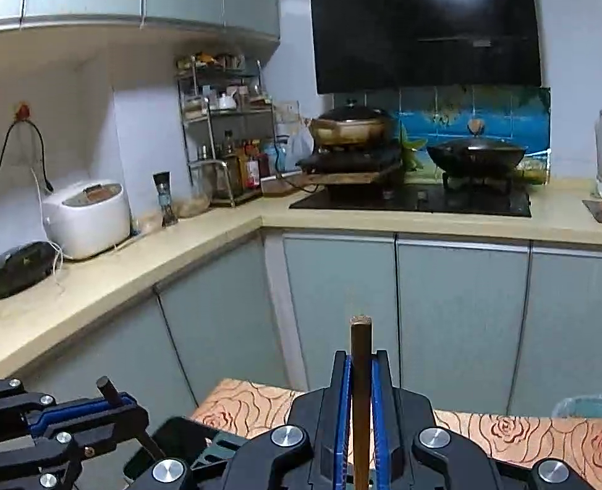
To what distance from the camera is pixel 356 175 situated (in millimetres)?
1135

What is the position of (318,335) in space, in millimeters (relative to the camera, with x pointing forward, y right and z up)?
(1261, 56, -304)

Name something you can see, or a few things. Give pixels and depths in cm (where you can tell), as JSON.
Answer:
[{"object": "brown chopstick", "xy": [361, 459]}, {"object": "bin", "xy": [593, 407], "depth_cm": 78.8}]

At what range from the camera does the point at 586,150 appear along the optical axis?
108.2 cm

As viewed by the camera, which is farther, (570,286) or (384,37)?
(384,37)

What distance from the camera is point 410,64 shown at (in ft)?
4.016

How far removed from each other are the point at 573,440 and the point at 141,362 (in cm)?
86.8

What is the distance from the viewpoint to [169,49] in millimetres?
1247

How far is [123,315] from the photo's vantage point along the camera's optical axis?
783 mm

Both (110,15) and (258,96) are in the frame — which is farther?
(258,96)

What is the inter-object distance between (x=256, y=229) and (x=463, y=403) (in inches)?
34.17

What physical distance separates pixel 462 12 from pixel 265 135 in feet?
3.204

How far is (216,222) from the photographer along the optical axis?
118.4 centimetres

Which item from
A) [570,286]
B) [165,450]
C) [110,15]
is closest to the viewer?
[165,450]

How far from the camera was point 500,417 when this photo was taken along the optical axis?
0.401 m

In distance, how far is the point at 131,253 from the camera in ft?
3.295

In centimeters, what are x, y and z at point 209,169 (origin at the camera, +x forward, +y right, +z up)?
(140.3, -35.0, 28.4)

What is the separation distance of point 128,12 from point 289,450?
122.8 cm
